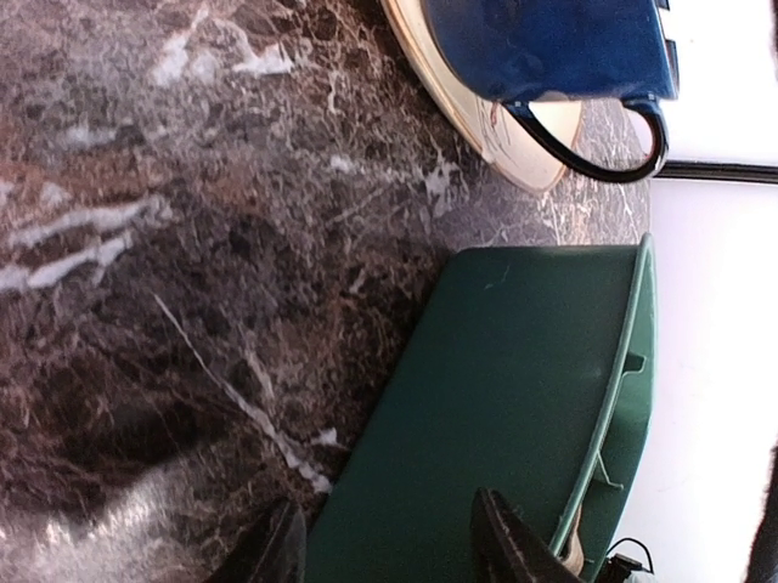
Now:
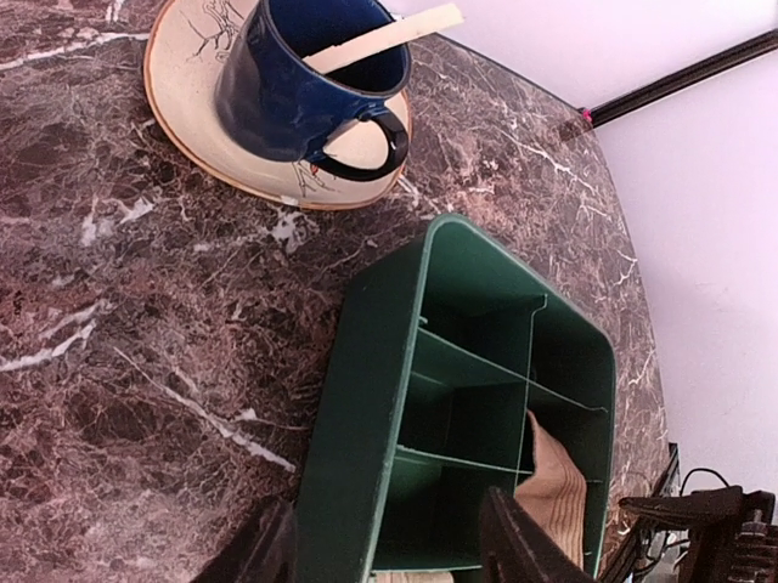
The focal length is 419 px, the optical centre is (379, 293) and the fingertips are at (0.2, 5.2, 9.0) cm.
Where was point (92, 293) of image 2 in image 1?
[143, 178]
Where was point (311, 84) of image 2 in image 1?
[641, 35]
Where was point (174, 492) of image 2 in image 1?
[198, 542]
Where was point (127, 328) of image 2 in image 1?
[188, 264]
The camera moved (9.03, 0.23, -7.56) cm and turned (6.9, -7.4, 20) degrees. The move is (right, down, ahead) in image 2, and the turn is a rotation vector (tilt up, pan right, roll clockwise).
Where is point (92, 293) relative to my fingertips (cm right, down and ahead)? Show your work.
Match in image 1: (143, 178)
Lens distortion: too large to triangulate
Depth by eye: about 17.1 cm
Right of the camera: about -13.9 cm
Down from the camera: about 0.0 cm
Offset = (right, down, depth) - fingertips = (-13.9, 0.0, 17.1) - (0.2, 5.2, 9.0) = (-14.1, -5.2, 8.1) cm
Would the fingertips close on that exact spot? no
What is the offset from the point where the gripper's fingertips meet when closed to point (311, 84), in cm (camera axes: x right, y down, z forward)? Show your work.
Match in image 1: (641, 35)
Lens distortion: too large to triangulate
Depth by eye: about 16.8 cm
Right of the camera: about -3.0 cm
Down from the camera: about -9.3 cm
Offset = (right, down, depth) - fingertips = (-3.0, -9.3, 16.8) - (0.2, 5.2, 9.0) = (-3.2, -14.5, 7.8) cm
Would the fingertips close on that exact spot? no
